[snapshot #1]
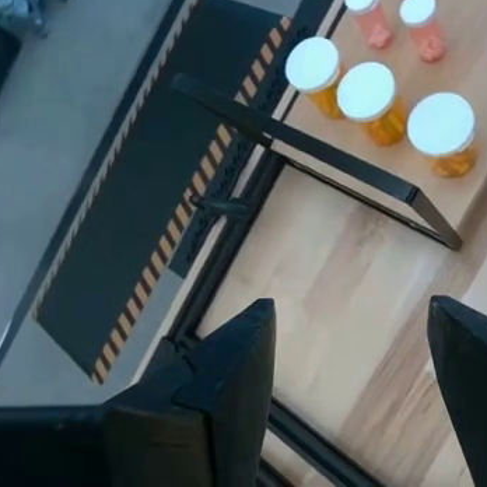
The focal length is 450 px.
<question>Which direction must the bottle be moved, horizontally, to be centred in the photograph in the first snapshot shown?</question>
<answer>left</answer>
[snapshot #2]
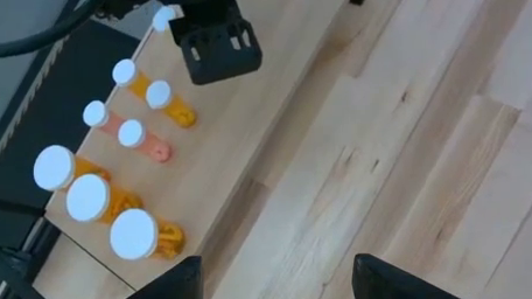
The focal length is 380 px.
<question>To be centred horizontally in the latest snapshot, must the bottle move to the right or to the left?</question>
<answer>right</answer>
